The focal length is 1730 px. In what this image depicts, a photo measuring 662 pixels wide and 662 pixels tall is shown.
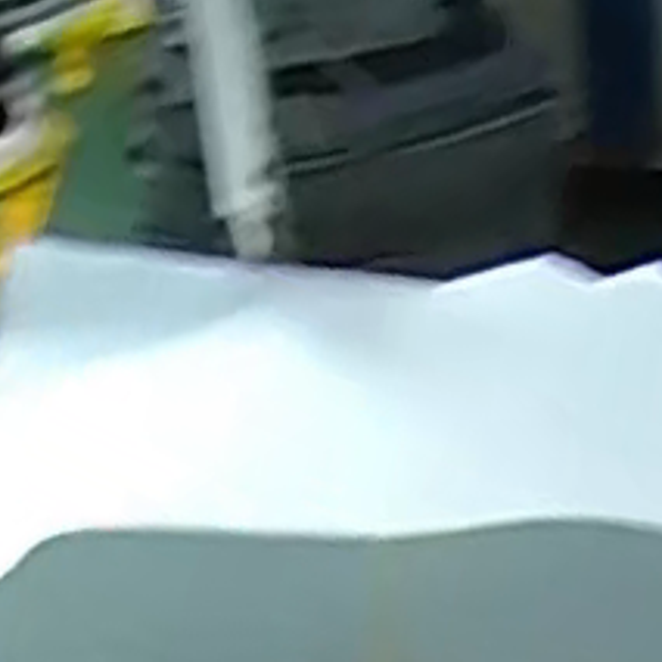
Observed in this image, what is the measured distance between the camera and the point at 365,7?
126.7cm

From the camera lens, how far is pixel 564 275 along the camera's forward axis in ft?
2.44

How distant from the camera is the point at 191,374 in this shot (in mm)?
703

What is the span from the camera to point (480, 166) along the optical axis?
42.53 inches

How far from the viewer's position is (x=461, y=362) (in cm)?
70.5

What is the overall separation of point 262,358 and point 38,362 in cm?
9.1

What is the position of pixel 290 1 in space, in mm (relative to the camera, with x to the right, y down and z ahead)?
(-29, -236, 1237)

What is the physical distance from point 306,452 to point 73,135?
949 mm

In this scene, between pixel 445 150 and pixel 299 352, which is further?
pixel 445 150

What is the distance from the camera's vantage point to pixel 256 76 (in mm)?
686

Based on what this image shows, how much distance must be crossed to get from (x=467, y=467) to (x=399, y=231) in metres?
0.45

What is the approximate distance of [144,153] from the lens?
1.08 meters

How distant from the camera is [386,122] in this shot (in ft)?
3.45

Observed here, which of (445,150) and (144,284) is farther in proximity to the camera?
(445,150)

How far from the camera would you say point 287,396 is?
70.2cm

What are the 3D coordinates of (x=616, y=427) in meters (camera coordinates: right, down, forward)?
(0.112, 0.038, 0.673)

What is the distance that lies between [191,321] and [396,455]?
4.03 inches

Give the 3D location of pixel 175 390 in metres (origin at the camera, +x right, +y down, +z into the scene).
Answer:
(-0.062, 0.023, 0.702)

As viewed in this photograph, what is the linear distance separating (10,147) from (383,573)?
1.09m

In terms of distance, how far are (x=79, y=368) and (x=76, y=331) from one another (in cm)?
1.7
